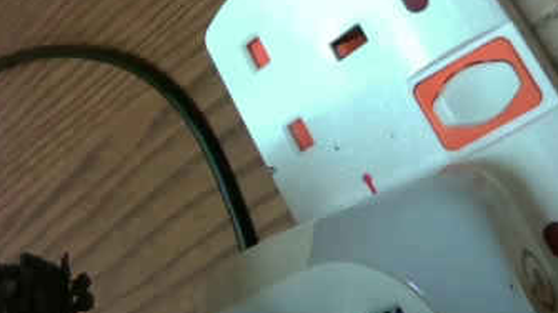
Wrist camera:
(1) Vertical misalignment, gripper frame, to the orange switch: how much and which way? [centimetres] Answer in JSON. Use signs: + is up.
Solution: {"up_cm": 2.6}
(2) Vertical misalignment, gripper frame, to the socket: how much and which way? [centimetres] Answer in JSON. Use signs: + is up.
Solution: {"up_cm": 3.9}
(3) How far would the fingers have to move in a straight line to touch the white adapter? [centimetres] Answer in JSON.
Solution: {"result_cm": 1.4}
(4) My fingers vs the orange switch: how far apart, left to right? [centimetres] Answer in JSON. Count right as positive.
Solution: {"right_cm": 2.8}
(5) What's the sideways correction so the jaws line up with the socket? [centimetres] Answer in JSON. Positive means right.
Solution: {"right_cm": 0.5}
